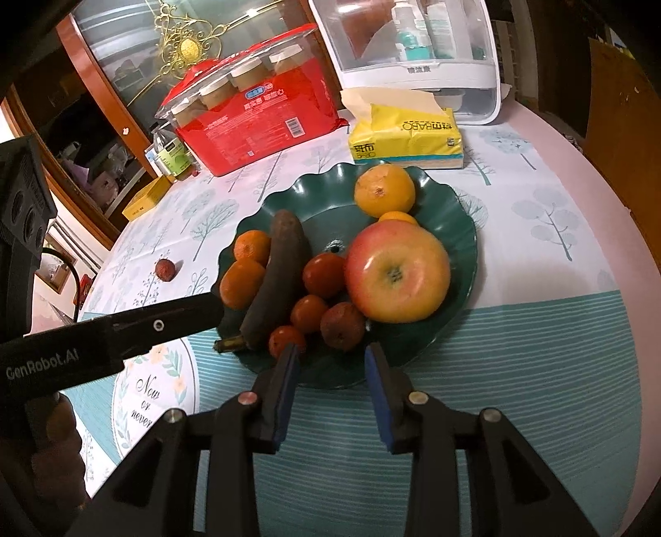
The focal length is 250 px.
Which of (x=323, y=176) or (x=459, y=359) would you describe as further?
(x=323, y=176)

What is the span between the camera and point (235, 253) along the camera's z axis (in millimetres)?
233

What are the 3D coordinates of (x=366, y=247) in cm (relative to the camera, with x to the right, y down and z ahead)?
(2.1, -2.2, 14.8)

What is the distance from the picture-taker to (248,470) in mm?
49

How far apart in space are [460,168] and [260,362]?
0.288 meters

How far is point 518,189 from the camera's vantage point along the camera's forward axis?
206 mm

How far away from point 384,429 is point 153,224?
63.5cm

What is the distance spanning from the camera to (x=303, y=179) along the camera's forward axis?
0.281 m

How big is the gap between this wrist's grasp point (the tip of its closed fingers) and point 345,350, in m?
0.037

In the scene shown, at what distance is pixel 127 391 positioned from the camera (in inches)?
9.10

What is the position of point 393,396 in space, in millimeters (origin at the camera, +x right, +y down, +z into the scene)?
(22, 39, 80)

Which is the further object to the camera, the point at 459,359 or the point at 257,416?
the point at 459,359

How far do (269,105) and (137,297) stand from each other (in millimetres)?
391

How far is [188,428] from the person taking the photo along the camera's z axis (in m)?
0.063

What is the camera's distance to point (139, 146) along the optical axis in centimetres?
56.5

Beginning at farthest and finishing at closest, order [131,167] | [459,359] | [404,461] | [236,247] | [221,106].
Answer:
[131,167] > [221,106] > [236,247] > [459,359] > [404,461]

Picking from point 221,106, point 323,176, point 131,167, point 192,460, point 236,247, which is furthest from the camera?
point 131,167

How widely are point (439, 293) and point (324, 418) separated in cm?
11.3

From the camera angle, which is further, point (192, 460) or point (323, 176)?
point (323, 176)

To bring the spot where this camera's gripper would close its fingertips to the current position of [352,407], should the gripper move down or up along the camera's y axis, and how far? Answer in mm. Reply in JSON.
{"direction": "down", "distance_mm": 48}

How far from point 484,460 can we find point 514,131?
434 millimetres

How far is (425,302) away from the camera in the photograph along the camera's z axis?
13.2 centimetres

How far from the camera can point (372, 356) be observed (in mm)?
106

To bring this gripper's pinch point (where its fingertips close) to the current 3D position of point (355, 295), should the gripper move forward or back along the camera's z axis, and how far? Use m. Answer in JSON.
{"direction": "forward", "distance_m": 0.022}

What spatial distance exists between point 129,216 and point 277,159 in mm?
579

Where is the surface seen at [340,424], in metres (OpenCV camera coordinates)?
(0.006, 0.095, 0.153)

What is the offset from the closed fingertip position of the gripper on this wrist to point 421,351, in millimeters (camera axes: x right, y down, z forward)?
(52, 3, 9)
